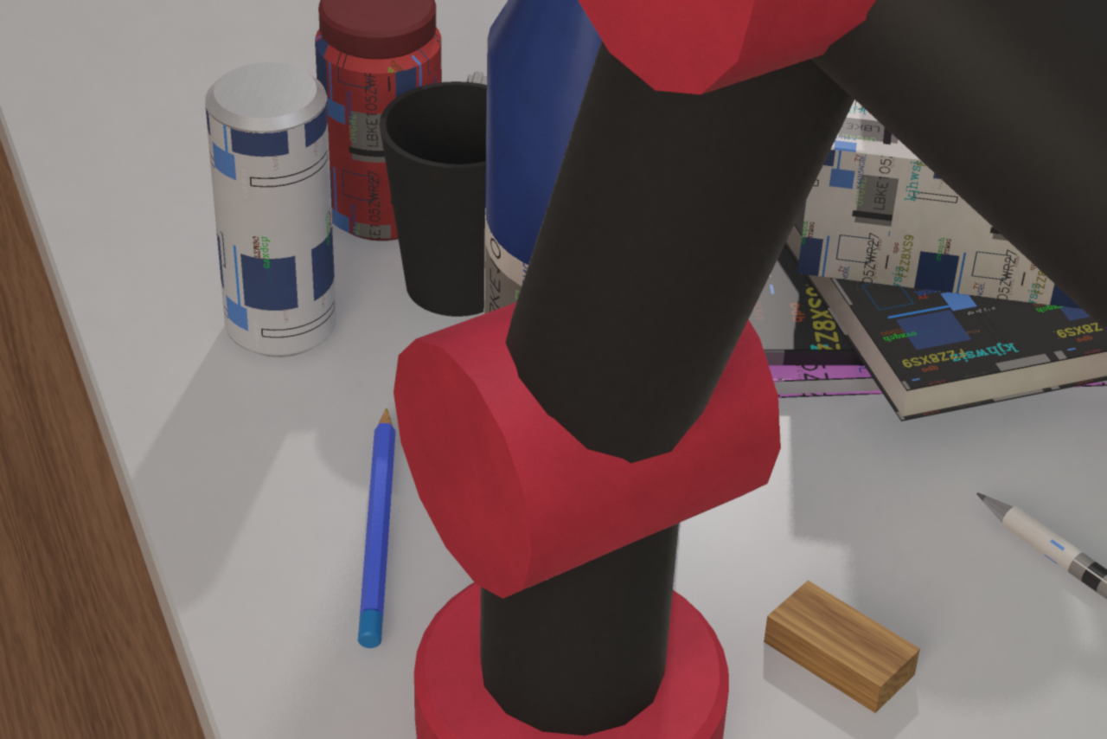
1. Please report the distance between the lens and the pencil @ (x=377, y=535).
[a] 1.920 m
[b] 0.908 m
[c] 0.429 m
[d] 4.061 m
b
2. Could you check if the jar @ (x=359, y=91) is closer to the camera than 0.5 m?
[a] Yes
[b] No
b
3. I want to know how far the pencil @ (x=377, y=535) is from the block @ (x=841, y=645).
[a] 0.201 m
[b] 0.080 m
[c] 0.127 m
a
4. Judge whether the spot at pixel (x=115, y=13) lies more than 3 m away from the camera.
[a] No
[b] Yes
a
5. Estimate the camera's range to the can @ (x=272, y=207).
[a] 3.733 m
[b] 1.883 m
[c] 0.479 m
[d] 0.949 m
d
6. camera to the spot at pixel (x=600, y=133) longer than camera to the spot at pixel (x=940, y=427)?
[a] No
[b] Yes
a
